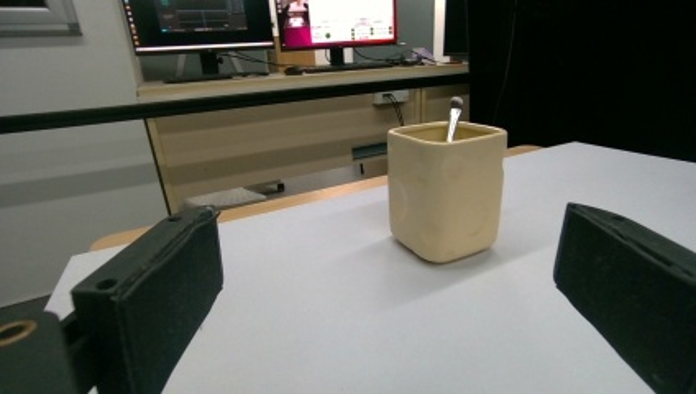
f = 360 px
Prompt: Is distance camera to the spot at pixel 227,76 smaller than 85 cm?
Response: no

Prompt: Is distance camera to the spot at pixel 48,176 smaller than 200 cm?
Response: yes

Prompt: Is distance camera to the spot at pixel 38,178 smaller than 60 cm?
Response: no

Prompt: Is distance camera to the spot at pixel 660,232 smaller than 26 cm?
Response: no

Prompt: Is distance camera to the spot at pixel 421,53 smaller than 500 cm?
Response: yes

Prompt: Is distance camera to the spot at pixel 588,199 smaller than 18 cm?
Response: no

